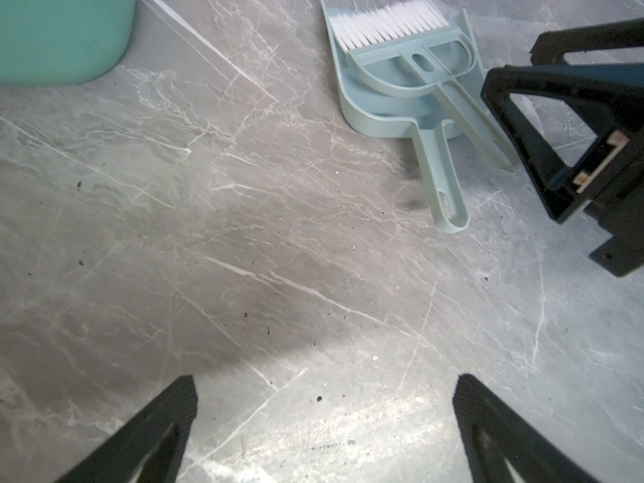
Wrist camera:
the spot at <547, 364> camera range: 206 mm
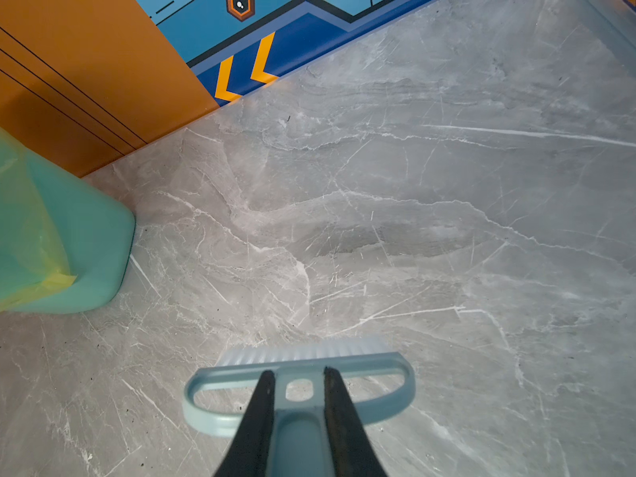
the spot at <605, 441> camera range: 212 mm
